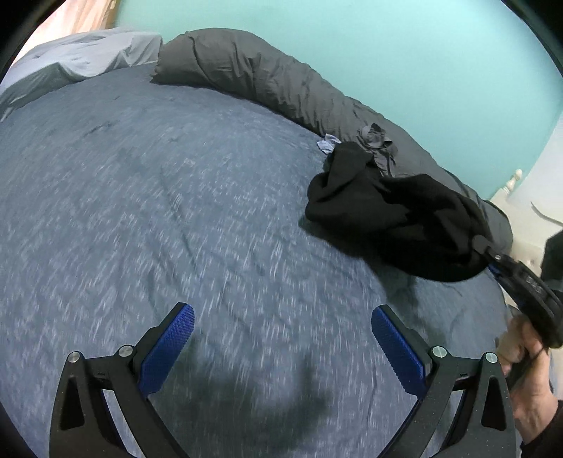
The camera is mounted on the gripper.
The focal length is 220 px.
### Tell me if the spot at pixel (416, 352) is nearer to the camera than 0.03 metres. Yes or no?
no

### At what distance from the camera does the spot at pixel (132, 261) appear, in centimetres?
I'd say 17.0 centimetres.

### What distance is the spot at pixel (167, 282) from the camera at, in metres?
The spot at pixel (167, 282) sits about 0.179 metres away.

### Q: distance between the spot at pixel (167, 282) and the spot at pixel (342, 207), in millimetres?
Roughly 232 millimetres.

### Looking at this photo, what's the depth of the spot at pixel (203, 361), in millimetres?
Its depth is about 152 millimetres.

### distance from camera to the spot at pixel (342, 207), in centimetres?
28.6 centimetres.

